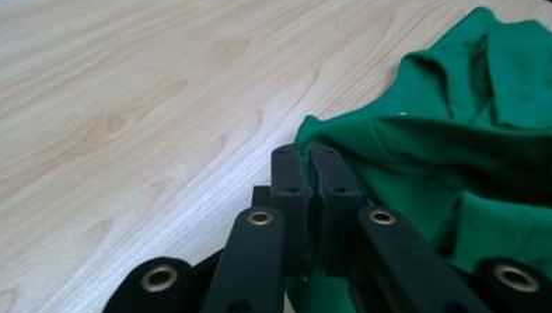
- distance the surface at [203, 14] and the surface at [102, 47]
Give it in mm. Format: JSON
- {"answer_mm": 88}
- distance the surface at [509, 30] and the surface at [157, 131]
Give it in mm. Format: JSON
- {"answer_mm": 328}
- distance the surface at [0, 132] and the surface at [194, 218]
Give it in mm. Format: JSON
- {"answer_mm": 137}
